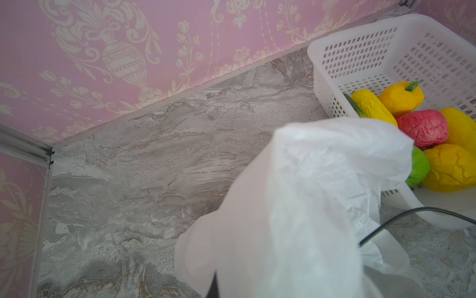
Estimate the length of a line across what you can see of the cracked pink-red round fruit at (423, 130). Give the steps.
Real size ≈ 6.0 cm
Edge pixels: (419, 111), (427, 146)
Size in the image = sqrt((427 - 419)^2 + (146 - 111)^2) = 36 px
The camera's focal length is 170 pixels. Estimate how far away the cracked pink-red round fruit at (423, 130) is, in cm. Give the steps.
Depth = focal length * real size / size in the image = 170 * 6.0 / 36 = 28.3 cm
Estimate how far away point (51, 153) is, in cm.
45.0
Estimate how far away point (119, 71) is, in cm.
39.0
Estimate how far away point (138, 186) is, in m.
0.365
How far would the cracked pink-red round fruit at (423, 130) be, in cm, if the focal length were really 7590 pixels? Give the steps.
Depth = focal length * real size / size in the image = 7590 * 6.0 / 36 = 1265.0 cm
